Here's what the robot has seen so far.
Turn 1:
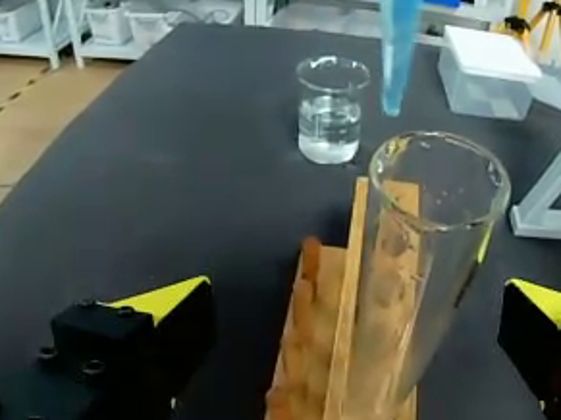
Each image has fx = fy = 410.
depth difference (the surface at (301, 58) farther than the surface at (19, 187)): 18.1 centimetres.
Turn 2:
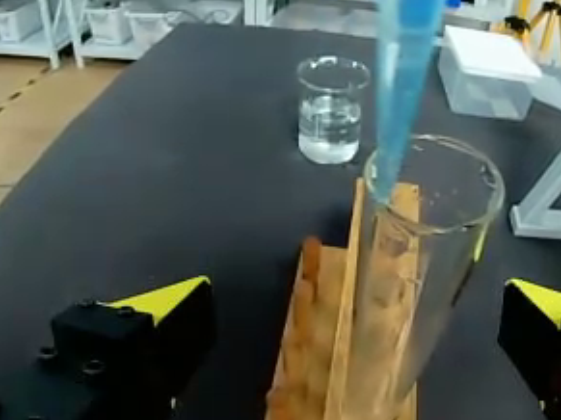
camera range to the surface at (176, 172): 37.3 centimetres.
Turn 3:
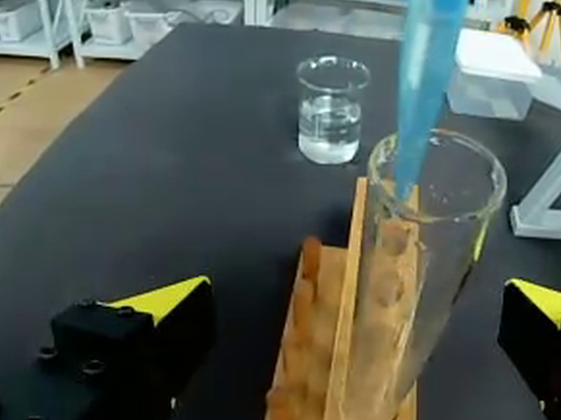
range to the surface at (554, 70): 47.3 centimetres.
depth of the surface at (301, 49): 56.3 centimetres.
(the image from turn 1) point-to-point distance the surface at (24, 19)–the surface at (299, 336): 301.7 centimetres.
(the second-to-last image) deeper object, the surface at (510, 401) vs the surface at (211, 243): The surface at (211, 243).
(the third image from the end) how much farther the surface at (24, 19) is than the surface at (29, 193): 187.1 centimetres.
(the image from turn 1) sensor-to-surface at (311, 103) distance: 33.7 centimetres.
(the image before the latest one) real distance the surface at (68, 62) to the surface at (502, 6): 253.3 centimetres.
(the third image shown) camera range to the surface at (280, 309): 27.3 centimetres.
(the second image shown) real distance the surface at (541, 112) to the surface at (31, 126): 212.1 centimetres.
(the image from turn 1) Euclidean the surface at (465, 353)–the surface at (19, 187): 41.8 centimetres.
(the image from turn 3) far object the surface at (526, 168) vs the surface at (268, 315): The surface at (526, 168).
